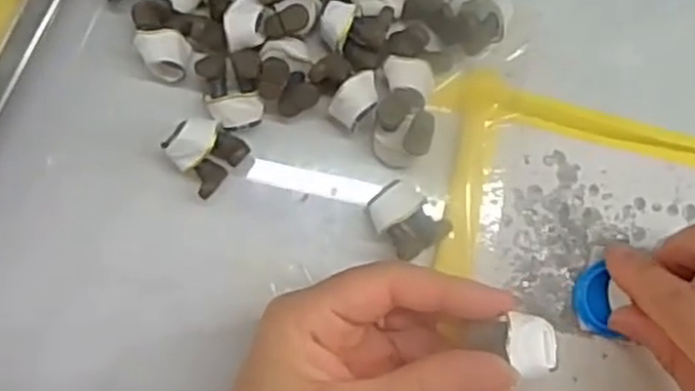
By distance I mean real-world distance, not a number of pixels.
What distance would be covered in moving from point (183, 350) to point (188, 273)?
0.097 ft

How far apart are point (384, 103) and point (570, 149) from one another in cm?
8.1

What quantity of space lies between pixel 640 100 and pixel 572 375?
11.7 centimetres

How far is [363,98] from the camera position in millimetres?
294

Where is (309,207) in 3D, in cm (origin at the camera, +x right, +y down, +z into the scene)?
(-1.5, 0.5, 30.9)

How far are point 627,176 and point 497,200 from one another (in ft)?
0.178

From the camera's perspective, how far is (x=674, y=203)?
315 millimetres

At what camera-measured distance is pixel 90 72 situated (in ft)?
0.978

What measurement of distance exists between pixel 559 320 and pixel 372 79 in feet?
0.393

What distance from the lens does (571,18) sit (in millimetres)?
324

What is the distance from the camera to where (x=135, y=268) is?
298mm

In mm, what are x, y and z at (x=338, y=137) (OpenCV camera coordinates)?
(-4, -23, 315)

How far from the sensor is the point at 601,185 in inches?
12.35

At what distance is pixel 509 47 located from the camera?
1.053 ft

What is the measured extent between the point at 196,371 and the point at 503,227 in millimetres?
133

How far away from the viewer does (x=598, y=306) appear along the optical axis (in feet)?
0.996

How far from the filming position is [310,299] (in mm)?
255

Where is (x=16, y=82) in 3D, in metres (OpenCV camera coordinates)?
(-0.123, -0.042, 0.291)
